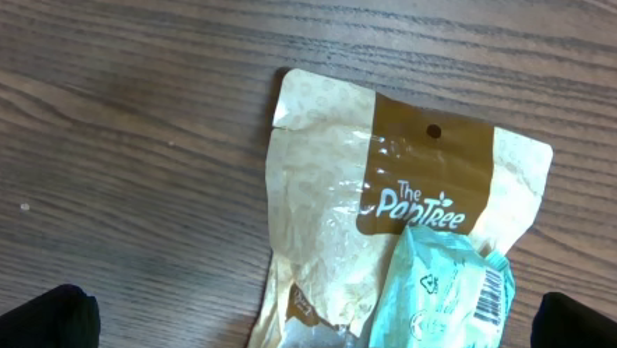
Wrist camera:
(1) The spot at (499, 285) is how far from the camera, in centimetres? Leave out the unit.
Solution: 22.0
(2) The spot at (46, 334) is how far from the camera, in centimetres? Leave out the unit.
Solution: 8.3
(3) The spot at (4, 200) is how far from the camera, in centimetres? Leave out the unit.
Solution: 21.6
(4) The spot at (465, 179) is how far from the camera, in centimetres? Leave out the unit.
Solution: 21.5
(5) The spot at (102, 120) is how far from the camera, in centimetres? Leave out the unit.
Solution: 21.2
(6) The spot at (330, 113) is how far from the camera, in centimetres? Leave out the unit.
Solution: 20.1
